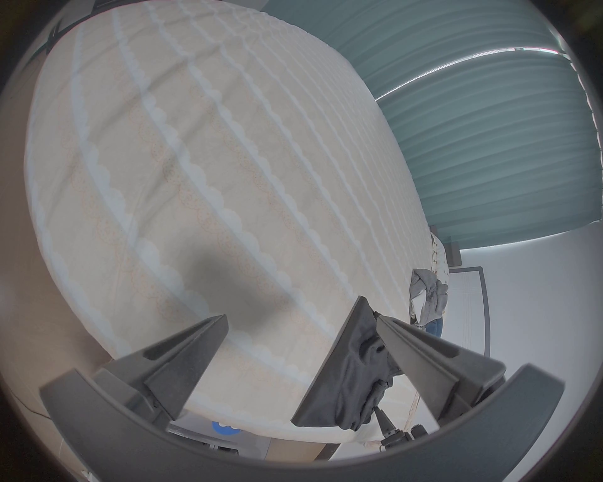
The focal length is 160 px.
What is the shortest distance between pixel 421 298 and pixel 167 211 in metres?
0.717

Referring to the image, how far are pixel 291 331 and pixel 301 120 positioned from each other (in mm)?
327

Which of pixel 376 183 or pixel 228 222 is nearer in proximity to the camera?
pixel 228 222

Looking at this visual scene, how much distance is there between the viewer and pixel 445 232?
1.395 metres

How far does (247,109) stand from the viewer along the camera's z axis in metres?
0.175

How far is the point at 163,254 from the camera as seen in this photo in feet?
0.353

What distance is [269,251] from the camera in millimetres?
176

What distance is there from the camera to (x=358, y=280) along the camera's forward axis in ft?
0.934

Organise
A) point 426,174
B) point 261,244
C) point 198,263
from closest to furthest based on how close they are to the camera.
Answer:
point 198,263 < point 261,244 < point 426,174

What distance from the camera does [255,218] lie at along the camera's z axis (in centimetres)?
17.0

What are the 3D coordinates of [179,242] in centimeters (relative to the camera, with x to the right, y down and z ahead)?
(-10.1, 0.1, 11.8)

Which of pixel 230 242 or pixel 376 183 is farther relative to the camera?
pixel 376 183

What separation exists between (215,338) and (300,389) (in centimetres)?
17.7

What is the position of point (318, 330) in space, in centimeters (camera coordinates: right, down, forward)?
(2.5, 12.2, 20.6)

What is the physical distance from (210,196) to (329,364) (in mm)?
261

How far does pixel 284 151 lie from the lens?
0.687 feet

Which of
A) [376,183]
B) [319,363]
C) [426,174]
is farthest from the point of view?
[426,174]

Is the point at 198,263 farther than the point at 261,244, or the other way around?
the point at 261,244

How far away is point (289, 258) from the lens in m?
0.192

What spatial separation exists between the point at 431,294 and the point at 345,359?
1.825ft

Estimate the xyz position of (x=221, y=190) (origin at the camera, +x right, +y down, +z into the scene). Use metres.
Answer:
(-0.078, -0.051, 0.148)

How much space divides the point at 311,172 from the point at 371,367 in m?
0.362

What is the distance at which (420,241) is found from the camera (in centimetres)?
78.5
